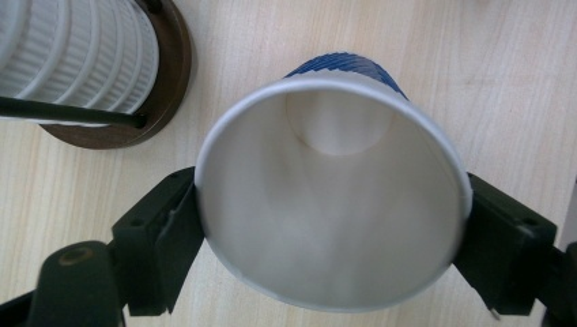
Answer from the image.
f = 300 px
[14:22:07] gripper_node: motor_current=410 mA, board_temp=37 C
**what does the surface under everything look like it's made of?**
light-coloured wood

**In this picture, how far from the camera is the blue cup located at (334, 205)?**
4.6 inches

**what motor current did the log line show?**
410 mA

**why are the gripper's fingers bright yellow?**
they aren't, they're black

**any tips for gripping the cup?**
squeeze gently so it doesn't crumple

